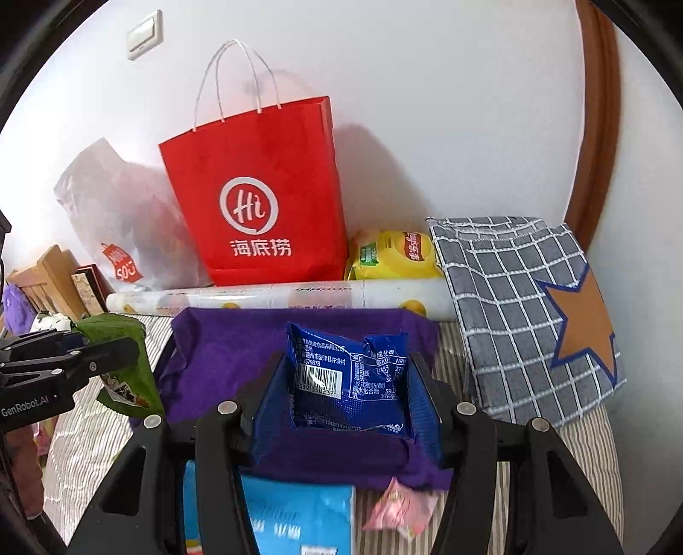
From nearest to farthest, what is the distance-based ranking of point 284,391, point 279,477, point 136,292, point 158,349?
point 284,391 < point 279,477 < point 158,349 < point 136,292

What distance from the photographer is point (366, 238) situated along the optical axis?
41.3cm

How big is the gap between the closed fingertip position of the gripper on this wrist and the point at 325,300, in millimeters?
206

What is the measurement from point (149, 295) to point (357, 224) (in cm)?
38.8

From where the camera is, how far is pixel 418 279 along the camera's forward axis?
34.3 centimetres

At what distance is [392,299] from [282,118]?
0.25m

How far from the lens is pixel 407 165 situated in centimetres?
37.2

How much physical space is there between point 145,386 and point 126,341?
33mm

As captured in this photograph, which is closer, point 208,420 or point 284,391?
point 208,420

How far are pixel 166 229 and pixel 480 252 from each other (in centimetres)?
49.0

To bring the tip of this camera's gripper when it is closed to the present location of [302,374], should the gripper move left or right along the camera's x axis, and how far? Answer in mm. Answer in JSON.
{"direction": "left", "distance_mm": 20}

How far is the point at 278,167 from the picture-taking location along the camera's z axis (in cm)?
26.6

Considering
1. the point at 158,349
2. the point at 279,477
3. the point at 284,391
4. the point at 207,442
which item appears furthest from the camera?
the point at 158,349

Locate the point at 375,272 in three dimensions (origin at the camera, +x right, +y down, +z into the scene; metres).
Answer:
(0.039, -0.026, 0.370)

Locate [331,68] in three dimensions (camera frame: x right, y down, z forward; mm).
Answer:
(-22, -315, 273)

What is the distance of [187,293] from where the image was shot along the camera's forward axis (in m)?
0.35

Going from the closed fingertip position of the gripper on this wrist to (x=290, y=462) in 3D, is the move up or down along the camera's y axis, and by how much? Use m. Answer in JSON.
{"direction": "down", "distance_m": 0.136}

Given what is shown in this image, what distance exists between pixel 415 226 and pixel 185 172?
373mm

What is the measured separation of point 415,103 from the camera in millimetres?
302

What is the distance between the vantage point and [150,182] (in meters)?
0.37

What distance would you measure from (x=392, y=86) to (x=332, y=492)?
0.47m

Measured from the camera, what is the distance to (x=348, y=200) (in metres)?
0.42

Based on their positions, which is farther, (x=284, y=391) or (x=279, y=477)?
(x=279, y=477)

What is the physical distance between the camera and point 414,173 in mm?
379

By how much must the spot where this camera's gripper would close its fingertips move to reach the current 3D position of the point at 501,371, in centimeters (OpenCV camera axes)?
(15.8, 4.6, 10.0)

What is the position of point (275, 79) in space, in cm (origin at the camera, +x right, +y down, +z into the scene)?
(-10.4, -30.9, 28.2)

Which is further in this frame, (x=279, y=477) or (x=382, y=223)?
(x=382, y=223)
